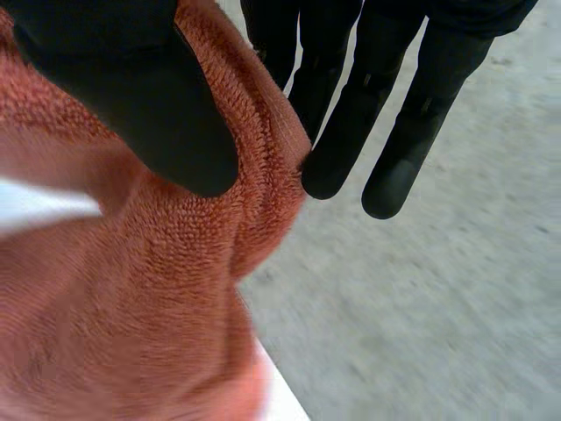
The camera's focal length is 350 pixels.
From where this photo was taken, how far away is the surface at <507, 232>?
48.4 centimetres
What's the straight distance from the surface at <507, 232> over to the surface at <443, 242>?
8.3 centimetres
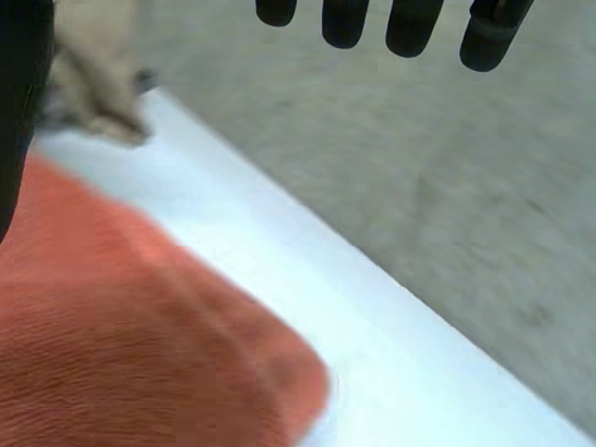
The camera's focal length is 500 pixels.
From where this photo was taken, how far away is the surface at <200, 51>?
79.3 centimetres
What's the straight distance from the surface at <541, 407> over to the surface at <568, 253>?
16.8 centimetres
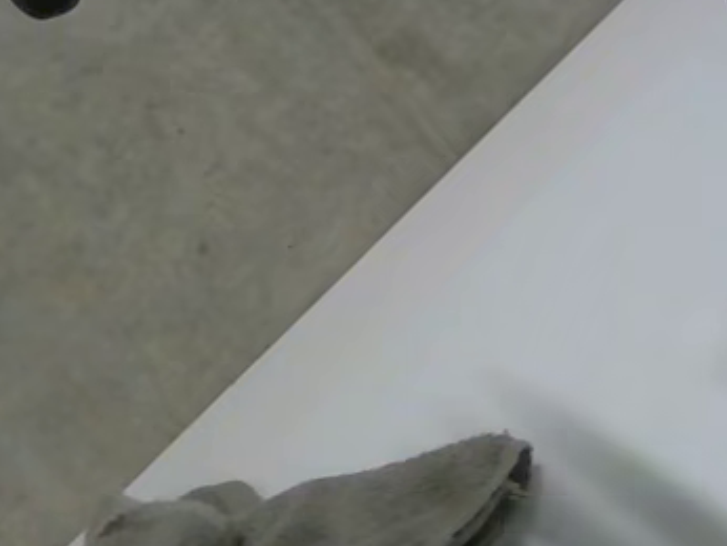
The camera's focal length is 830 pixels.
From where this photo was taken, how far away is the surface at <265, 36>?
66.3 centimetres
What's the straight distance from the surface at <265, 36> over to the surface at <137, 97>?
11.4 centimetres
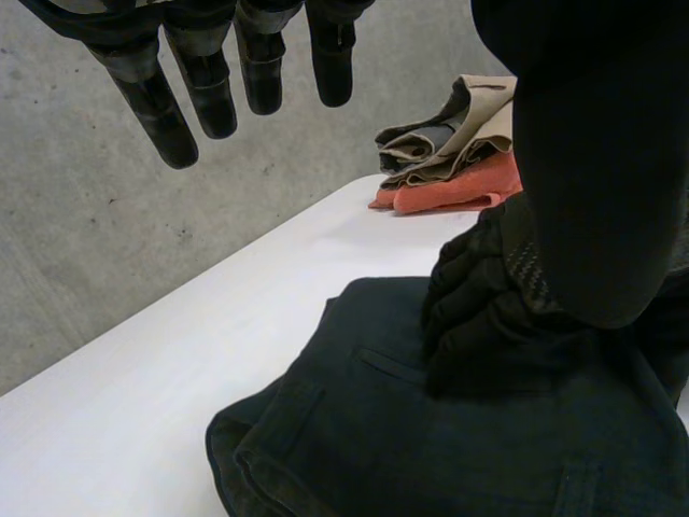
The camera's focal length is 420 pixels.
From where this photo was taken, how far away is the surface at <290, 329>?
44.8 centimetres
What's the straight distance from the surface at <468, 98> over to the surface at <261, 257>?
39.0 centimetres
